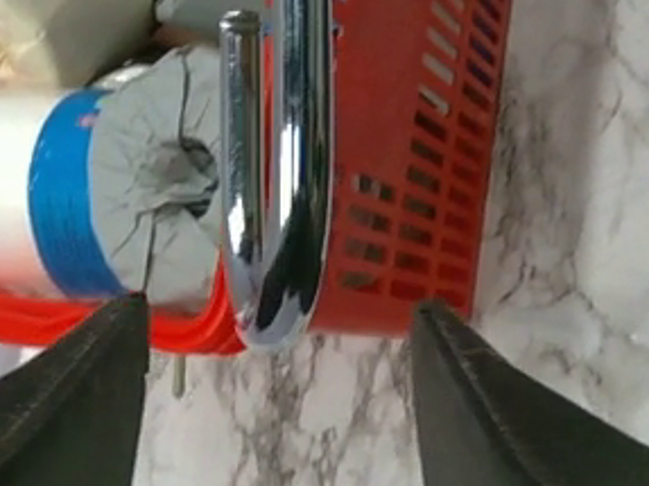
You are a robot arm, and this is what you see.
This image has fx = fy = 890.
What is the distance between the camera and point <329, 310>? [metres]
Point <329, 310> sits about 0.395 metres away.
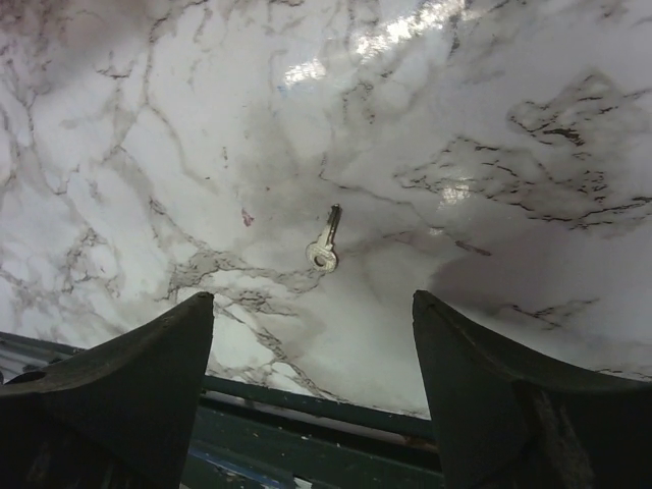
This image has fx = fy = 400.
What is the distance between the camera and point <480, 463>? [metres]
Point <480, 463> sits about 0.084 metres away.
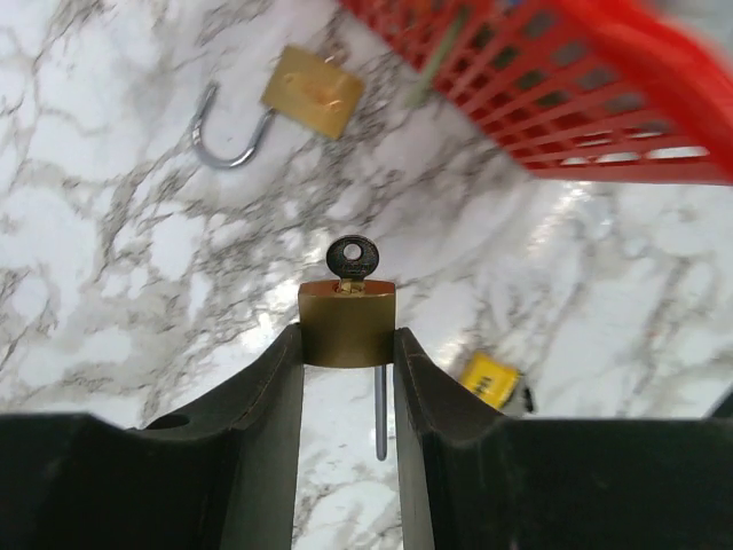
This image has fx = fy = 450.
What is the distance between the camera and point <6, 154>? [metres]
Point <6, 154> sits about 0.351 metres away.
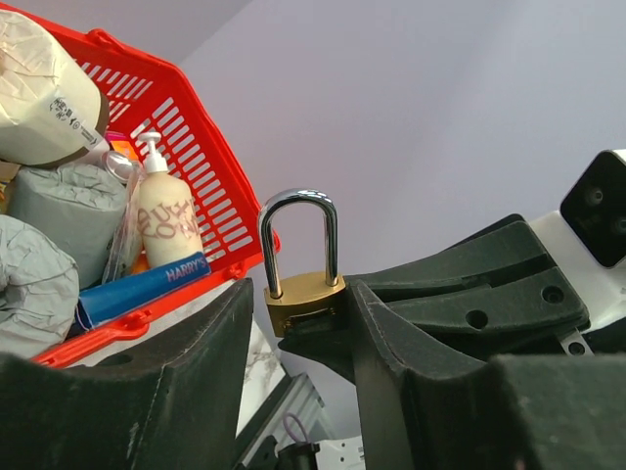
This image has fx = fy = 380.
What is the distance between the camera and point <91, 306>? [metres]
Point <91, 306> sits about 0.327 metres away.
